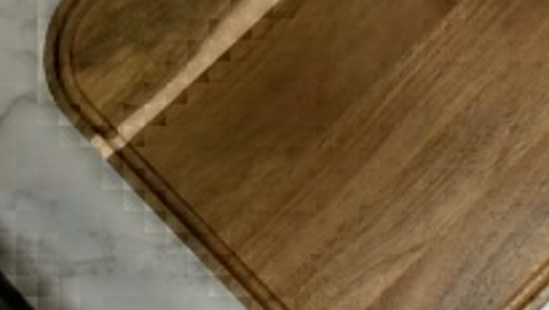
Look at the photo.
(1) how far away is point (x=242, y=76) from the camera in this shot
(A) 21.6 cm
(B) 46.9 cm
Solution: B
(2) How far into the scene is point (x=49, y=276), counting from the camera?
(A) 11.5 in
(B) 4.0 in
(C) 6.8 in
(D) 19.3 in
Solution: D
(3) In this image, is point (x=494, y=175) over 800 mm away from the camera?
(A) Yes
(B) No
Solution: B
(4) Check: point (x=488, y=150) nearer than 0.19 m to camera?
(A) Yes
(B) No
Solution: B
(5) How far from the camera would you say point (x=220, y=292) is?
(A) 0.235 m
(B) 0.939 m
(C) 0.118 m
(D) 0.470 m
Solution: D
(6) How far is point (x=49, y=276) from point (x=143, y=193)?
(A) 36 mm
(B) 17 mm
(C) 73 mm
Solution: C
